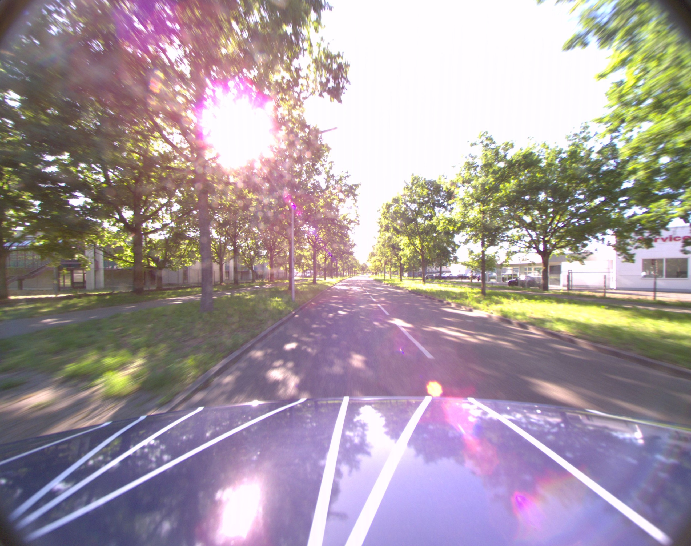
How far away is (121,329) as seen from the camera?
6.37 metres

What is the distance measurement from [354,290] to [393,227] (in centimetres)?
689

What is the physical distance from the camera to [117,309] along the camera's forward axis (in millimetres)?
10223

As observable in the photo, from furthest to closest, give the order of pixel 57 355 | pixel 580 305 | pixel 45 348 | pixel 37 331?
pixel 580 305
pixel 37 331
pixel 45 348
pixel 57 355

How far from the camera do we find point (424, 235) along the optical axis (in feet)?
76.3

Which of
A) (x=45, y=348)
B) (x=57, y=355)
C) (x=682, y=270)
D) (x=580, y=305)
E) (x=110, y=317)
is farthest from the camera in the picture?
(x=682, y=270)

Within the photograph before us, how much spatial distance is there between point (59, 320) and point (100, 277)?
34240 mm

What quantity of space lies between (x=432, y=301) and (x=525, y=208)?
647 cm

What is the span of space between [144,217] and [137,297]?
4.58 meters

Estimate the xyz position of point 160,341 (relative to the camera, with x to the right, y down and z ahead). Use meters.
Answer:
(-4.20, 1.49, 5.46)

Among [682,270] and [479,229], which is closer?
[479,229]

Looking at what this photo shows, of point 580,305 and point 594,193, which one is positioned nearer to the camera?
point 580,305

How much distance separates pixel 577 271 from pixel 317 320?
39.0m

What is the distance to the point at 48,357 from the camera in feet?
14.6

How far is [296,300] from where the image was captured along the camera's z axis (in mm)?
13165

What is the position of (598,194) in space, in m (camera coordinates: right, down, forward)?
(14.66, -4.72, 14.17)

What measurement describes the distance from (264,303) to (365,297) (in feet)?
20.8

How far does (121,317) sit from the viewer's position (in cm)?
793

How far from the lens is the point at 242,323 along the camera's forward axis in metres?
7.31

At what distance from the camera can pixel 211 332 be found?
20.4ft

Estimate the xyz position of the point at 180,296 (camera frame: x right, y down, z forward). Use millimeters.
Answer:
(-10319, 1293, 15076)

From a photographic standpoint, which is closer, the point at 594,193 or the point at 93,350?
the point at 93,350

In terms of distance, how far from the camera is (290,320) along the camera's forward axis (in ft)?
28.4
